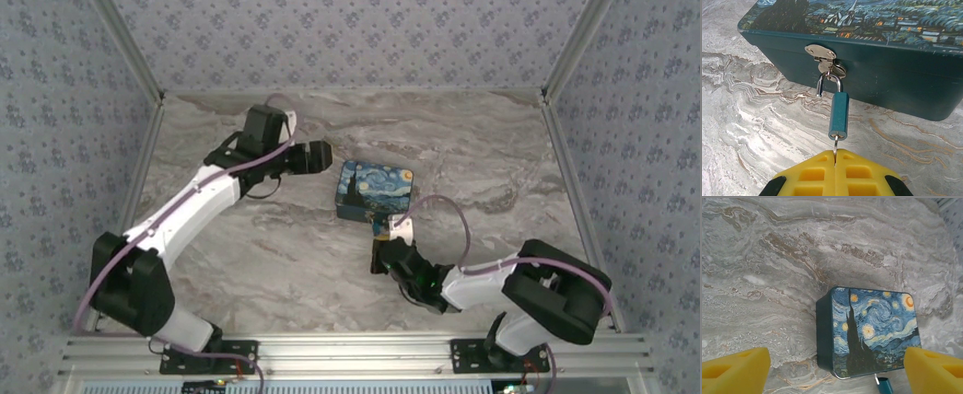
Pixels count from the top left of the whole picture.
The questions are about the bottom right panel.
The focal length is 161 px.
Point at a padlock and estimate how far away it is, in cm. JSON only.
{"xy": [885, 386], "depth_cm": 25.3}
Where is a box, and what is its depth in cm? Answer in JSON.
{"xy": [873, 328], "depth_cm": 25.0}
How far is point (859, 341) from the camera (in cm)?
23.3
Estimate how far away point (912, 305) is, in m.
0.30
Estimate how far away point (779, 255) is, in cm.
29.5
